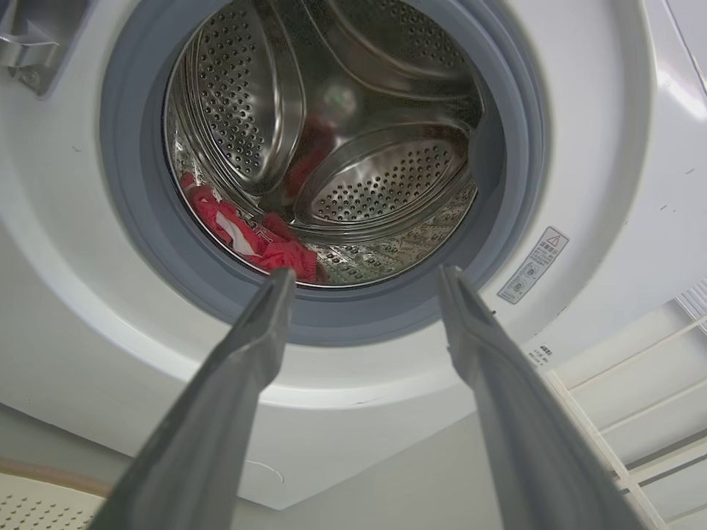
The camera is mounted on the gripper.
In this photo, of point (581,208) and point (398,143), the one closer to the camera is point (581,208).
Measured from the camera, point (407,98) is 23.7 inches away.
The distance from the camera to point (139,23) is 8.9 inches.
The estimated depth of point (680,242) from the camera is 11.5 inches.
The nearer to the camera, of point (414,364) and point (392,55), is point (414,364).
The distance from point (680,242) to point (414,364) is 10.9 inches.
